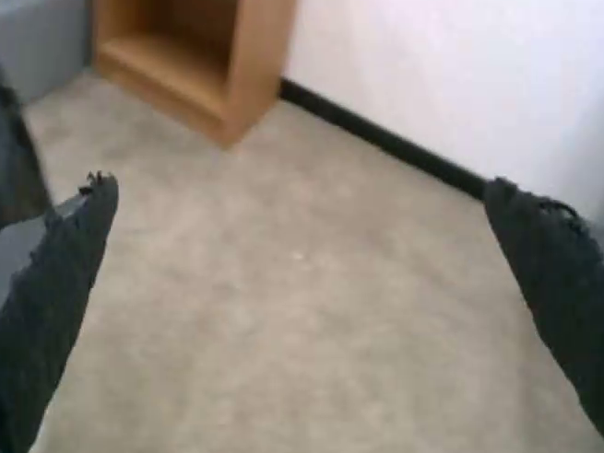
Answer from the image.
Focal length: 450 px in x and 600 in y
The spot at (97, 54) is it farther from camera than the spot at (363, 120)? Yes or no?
No
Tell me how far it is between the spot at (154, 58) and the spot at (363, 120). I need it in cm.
57.0 centimetres
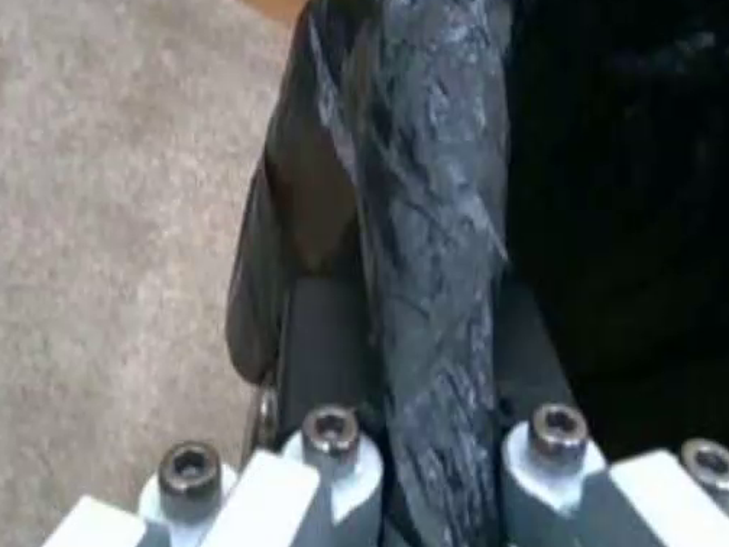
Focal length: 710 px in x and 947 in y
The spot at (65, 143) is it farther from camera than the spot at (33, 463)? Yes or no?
Yes
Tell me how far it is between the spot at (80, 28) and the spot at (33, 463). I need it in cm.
32.0 centimetres
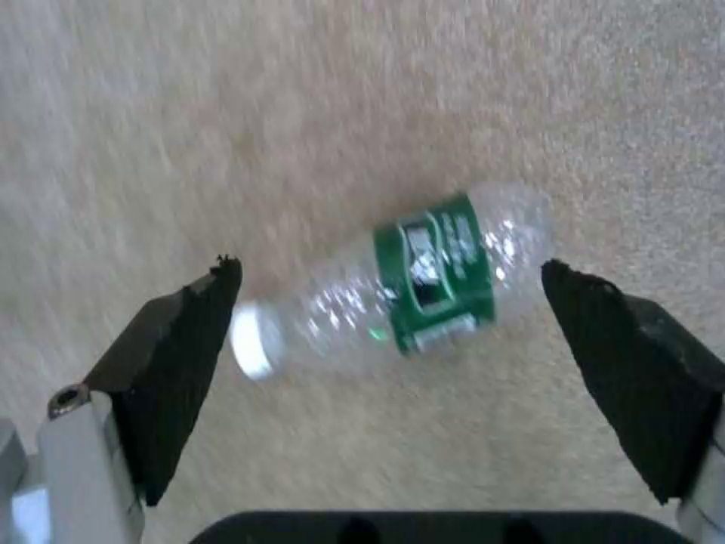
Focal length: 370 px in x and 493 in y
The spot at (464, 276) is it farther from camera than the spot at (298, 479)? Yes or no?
No
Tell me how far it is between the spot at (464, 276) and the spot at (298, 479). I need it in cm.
15.0 centimetres
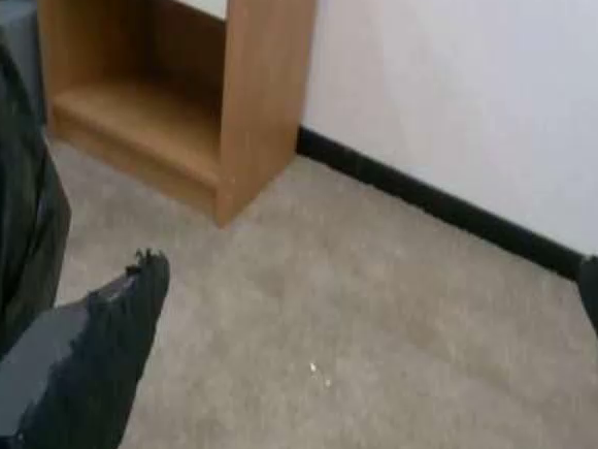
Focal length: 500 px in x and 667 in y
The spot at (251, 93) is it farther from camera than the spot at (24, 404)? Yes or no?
Yes
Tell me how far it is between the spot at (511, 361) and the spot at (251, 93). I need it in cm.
55.9 centimetres
